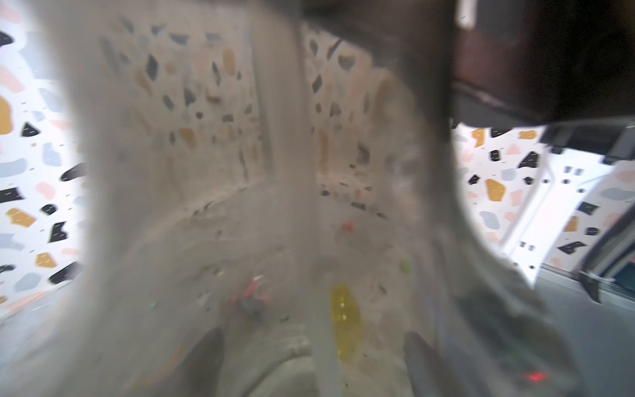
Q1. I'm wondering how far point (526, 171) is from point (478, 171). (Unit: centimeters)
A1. That's roughly 9.7cm.

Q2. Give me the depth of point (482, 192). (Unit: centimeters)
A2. Maybe 61.7cm.

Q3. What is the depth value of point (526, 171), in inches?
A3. Point (526, 171) sits about 21.7in away.

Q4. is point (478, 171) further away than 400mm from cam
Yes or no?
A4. yes

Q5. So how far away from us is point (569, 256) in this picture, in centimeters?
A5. It's 56.7cm away.

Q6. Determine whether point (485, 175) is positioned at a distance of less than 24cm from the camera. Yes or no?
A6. no

